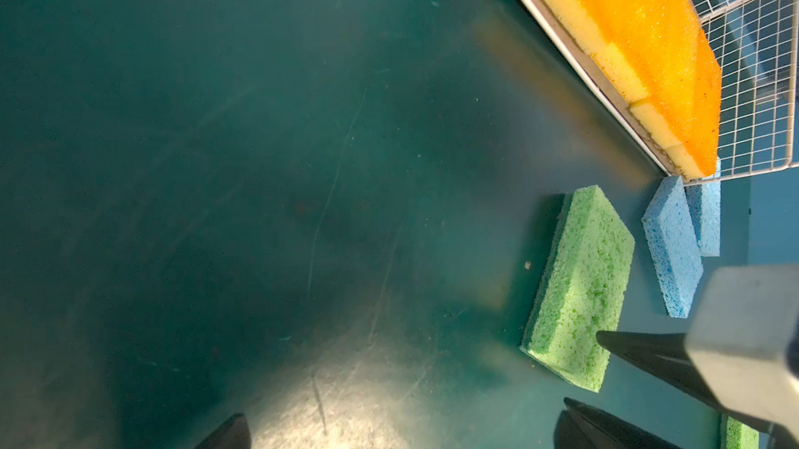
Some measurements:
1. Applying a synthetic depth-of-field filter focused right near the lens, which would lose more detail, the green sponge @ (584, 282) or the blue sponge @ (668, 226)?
the blue sponge
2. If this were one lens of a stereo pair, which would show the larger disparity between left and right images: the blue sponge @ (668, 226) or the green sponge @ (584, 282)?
the green sponge
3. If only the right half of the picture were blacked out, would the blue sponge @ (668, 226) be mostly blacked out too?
yes
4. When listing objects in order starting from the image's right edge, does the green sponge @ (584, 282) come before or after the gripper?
before
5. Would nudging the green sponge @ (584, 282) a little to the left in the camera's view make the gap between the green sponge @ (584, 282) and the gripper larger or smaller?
smaller
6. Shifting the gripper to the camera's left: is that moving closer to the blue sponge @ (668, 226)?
no
